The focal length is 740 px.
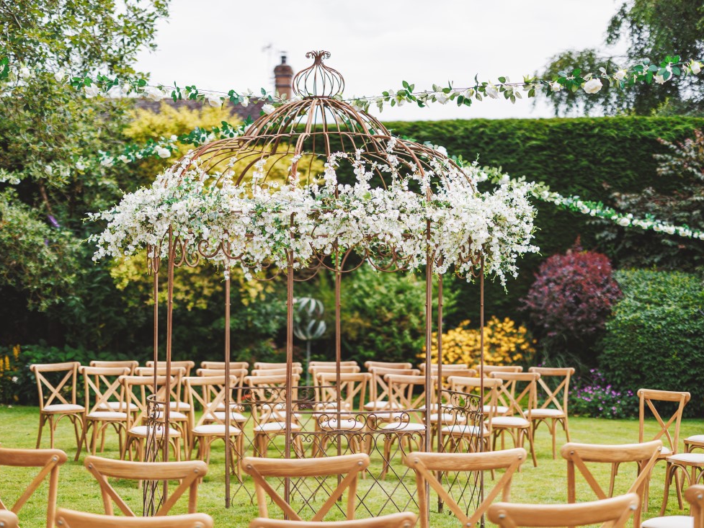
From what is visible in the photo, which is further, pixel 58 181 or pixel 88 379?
pixel 58 181

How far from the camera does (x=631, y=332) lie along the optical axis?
1001 centimetres

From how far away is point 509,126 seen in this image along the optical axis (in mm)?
12041

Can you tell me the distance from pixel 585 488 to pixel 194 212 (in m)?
4.12

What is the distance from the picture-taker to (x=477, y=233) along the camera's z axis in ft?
16.5

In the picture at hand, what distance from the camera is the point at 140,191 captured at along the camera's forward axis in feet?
16.8

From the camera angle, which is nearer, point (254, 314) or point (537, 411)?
point (537, 411)

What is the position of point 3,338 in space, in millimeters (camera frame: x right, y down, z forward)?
(-5480, 1169, 11724)

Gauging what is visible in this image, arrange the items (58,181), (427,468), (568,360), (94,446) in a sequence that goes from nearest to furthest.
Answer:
(427,468) → (94,446) → (58,181) → (568,360)

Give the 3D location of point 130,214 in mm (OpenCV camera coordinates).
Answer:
(-1512, -339, 5070)

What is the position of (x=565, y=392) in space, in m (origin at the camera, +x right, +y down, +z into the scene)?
(2.05, 1.23, 7.15)

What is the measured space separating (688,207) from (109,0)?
28.7ft

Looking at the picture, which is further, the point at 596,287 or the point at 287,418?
the point at 596,287

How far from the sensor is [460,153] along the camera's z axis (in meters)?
12.0

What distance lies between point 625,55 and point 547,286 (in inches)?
426

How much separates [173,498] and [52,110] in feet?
21.7

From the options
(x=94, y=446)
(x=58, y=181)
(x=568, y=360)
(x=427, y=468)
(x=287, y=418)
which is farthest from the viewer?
(x=568, y=360)

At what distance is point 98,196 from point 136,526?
8.60m

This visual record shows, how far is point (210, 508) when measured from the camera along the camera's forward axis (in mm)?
5628

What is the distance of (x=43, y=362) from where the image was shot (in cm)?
1043

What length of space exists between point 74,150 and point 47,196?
8.27 ft

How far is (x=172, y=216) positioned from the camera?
4.90m

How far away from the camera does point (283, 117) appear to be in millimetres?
5935
